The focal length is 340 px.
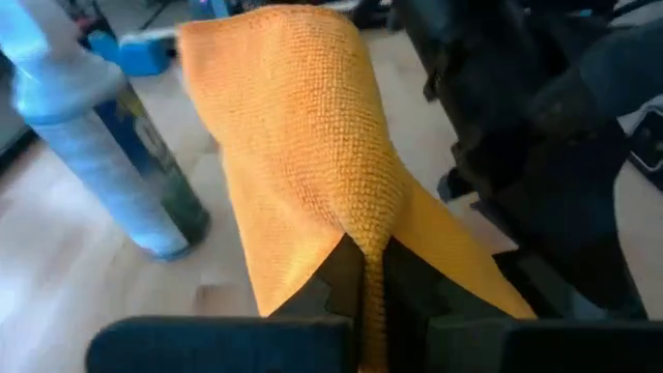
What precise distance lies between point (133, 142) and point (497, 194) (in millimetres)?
244

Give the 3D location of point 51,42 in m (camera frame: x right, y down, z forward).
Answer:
(-0.162, -0.084, 0.191)

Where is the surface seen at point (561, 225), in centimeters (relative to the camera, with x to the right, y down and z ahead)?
(10.6, 1.7, 15.5)

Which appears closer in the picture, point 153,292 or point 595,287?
point 595,287

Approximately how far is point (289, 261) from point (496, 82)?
13.2 cm

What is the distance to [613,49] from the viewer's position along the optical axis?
0.105 metres

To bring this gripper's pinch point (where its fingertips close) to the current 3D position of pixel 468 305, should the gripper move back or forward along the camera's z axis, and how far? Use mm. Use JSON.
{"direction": "back", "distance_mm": 48}

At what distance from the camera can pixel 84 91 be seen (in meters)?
0.207

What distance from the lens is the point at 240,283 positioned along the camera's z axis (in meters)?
0.286

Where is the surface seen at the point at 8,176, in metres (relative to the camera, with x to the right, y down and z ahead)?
(-0.421, -0.016, 0.430)

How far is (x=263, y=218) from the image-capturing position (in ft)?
0.389

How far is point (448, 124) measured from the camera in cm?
41.4

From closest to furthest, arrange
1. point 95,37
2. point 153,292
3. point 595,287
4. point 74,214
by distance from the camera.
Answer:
point 595,287 < point 153,292 < point 74,214 < point 95,37

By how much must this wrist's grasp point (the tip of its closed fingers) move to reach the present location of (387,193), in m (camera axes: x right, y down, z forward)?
(0.005, -0.018, -0.015)

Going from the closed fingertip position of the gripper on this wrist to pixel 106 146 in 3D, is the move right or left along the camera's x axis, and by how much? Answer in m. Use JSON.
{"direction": "left", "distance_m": 0.165}

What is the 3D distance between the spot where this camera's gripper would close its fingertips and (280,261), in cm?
2.9

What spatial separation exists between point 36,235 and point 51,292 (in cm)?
9.0

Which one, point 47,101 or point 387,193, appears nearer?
point 387,193

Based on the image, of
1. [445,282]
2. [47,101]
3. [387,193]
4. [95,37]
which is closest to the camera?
[445,282]

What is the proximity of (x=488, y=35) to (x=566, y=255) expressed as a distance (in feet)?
0.373

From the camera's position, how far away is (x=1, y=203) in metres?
0.394

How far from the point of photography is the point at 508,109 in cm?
16.1

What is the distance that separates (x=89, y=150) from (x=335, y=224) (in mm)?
206

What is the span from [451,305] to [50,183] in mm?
512

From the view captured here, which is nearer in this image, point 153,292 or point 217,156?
point 153,292

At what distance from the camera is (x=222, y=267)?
0.981ft

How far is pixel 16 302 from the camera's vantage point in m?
0.296
